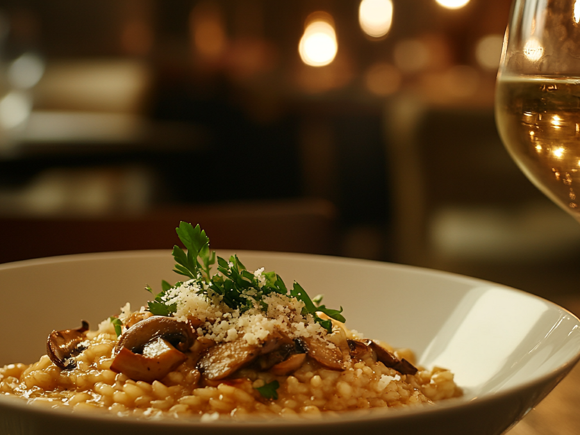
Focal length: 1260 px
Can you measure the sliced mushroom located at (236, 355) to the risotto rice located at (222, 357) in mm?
7mm
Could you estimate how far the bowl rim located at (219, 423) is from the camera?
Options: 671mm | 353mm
353mm
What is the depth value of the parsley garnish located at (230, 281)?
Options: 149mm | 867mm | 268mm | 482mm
482mm
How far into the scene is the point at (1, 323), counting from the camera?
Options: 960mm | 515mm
515mm
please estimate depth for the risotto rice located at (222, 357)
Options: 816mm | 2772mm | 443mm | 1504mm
443mm
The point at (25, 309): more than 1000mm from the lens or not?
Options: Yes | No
No
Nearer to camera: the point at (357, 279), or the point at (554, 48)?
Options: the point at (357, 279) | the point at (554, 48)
the point at (554, 48)
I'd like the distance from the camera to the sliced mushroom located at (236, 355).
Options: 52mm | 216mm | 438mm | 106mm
438mm
